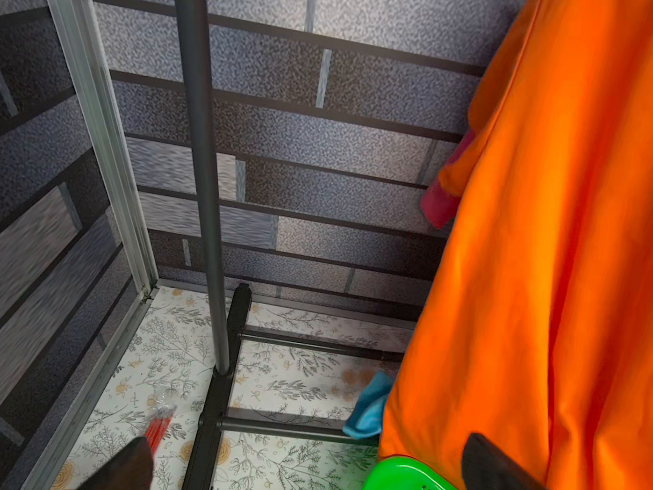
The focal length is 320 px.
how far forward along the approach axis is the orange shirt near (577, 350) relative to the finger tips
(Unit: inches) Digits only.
6.0

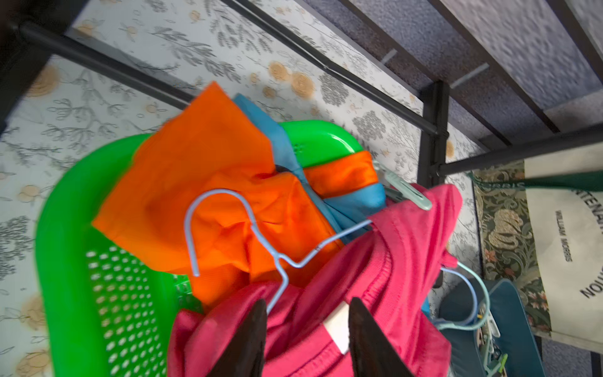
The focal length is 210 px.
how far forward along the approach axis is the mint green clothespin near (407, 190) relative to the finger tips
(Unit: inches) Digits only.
5.4

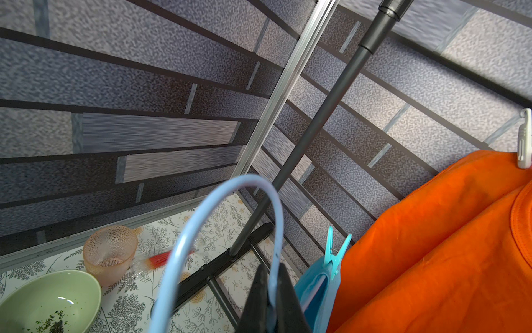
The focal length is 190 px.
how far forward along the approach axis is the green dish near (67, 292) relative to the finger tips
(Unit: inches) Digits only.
5.2

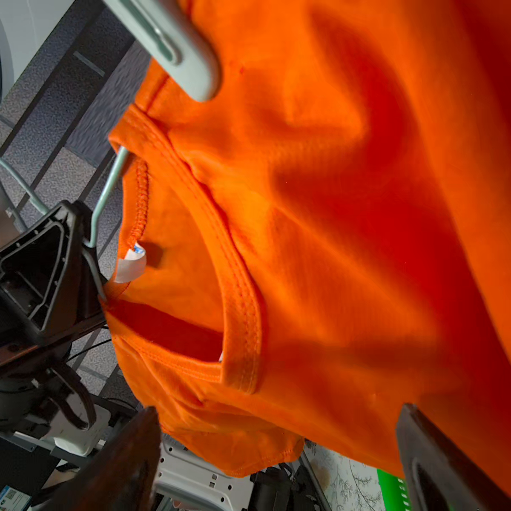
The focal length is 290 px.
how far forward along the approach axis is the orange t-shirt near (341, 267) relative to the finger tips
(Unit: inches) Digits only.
0.7

